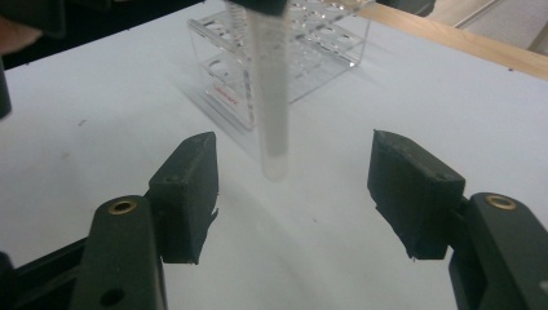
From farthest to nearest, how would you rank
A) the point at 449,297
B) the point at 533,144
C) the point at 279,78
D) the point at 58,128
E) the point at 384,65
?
the point at 384,65
the point at 58,128
the point at 533,144
the point at 449,297
the point at 279,78

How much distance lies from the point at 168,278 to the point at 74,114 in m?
0.202

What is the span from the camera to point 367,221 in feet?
0.630

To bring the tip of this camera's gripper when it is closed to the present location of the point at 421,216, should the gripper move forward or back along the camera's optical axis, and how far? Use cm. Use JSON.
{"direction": "back", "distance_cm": 3.7}

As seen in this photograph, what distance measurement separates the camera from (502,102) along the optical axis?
266 millimetres

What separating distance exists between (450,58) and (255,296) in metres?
0.324

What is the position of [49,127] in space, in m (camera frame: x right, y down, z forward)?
(-0.211, -0.026, 0.262)

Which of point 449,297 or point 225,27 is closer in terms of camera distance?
point 449,297

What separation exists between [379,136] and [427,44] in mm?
311

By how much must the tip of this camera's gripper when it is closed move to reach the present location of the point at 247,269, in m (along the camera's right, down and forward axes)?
(-0.025, 0.064, 0.061)

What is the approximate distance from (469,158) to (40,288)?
0.266 meters

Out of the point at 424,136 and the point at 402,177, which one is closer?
the point at 402,177

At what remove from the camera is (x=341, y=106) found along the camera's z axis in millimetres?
270

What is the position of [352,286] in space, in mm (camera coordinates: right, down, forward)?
(46, 78, 165)

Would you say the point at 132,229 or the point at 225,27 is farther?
the point at 225,27

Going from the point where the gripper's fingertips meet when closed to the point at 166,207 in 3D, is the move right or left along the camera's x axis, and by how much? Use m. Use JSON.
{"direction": "left", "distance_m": 0.036}

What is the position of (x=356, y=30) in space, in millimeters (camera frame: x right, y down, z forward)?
(108, -164, 367)

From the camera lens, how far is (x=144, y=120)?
0.264 metres

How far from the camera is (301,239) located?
18.5 cm

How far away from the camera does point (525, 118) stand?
9.89 inches

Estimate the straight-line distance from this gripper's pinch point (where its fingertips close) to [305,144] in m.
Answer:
0.130

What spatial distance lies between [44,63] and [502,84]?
511 mm

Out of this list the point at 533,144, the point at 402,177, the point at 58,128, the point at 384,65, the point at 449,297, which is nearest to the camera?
the point at 402,177

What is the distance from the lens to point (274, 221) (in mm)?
194

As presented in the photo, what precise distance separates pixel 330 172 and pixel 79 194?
19.3 cm

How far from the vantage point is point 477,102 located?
0.267 meters

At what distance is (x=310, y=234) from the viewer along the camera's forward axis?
0.614 feet
